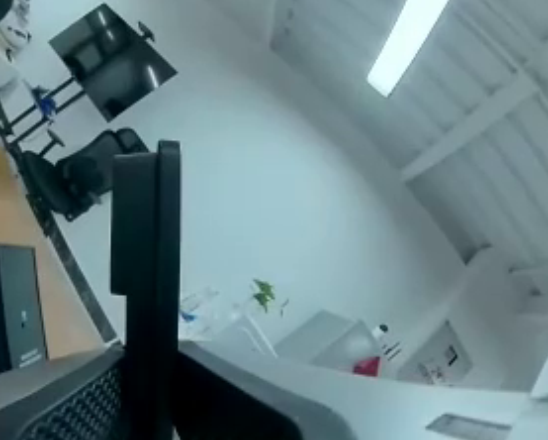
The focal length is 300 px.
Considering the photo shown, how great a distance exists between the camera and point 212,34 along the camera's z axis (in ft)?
8.037

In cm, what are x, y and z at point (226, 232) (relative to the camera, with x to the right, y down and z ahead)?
(-31.9, 9.2, 210.7)

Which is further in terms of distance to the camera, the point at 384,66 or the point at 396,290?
the point at 396,290

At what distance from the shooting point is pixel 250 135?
229.4cm

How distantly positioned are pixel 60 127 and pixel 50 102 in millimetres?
297

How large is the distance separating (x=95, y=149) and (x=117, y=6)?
183.6 centimetres

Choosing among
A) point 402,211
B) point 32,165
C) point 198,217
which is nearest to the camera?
point 32,165

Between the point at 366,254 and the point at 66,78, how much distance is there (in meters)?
2.911

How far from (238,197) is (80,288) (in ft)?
4.364

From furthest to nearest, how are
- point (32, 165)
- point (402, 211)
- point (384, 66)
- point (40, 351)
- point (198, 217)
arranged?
point (402, 211), point (198, 217), point (384, 66), point (32, 165), point (40, 351)

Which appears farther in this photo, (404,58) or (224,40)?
(224,40)

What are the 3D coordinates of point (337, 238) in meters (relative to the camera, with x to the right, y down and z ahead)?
(0.444, 0.132, 2.272)

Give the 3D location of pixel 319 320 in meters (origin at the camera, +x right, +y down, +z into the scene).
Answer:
(0.303, 0.621, 1.998)

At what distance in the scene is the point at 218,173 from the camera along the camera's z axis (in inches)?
85.75

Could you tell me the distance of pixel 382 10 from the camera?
1.738 meters

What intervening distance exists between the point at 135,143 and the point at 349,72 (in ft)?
5.706

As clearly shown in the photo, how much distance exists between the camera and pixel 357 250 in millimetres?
2286

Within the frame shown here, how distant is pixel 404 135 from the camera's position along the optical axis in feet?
7.745

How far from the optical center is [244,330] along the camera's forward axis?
122.4 cm

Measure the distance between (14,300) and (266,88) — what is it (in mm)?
2514

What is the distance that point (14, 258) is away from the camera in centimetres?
21.1

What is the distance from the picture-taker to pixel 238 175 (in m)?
2.208

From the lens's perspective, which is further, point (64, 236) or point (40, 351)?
point (64, 236)
